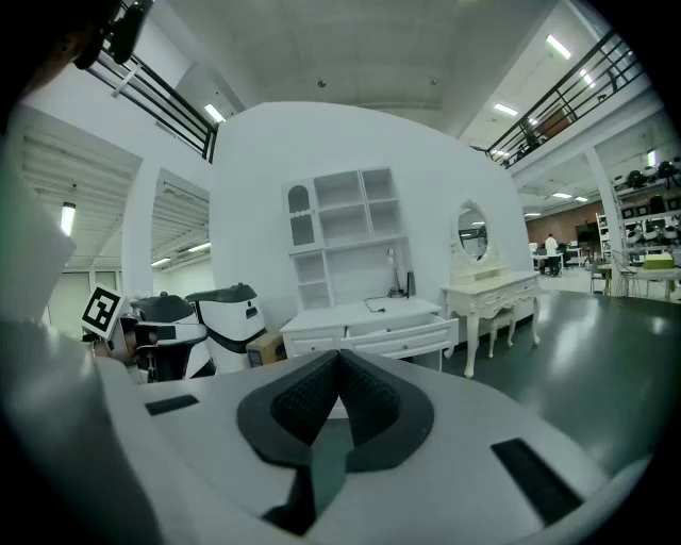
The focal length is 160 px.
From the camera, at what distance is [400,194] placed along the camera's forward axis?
1.227 meters

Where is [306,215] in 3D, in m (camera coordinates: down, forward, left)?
(-0.463, 1.282, 0.274)

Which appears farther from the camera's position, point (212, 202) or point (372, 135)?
point (212, 202)

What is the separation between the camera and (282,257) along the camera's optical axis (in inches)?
62.08

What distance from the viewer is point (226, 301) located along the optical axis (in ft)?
3.421

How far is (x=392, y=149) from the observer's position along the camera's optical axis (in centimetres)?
143.1

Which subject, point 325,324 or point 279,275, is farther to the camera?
point 279,275

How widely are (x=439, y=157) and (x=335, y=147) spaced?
1159mm

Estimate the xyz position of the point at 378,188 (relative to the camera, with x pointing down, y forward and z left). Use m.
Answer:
(-0.804, 1.447, -0.376)

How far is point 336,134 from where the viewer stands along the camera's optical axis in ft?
4.875

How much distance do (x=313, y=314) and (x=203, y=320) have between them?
0.842 m

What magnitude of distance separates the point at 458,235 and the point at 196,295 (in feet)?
7.820

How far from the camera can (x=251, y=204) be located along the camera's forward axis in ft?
5.274

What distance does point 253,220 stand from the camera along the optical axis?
5.270 feet

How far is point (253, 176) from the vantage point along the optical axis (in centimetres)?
160.2

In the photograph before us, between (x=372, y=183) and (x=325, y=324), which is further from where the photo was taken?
(x=372, y=183)

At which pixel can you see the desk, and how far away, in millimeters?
(362, 316), 996 millimeters

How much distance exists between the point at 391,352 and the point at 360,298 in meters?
0.788
